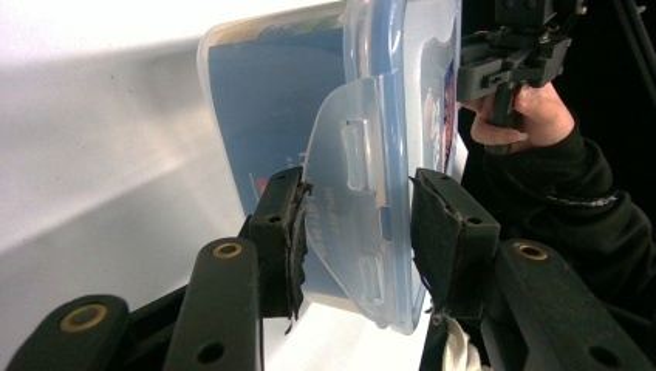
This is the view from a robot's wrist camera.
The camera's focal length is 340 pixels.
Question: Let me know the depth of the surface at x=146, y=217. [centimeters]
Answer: I'd say 12.5 centimeters.

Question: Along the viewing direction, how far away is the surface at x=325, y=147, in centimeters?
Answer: That's 9.7 centimeters.

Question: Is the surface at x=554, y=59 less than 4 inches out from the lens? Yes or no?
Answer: No

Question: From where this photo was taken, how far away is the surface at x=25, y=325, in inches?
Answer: It's roughly 3.6 inches from the lens.

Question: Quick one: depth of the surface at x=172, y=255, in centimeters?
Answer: It's roughly 12.7 centimeters from the lens.

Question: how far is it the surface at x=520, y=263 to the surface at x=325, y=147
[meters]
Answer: About 0.056 meters.

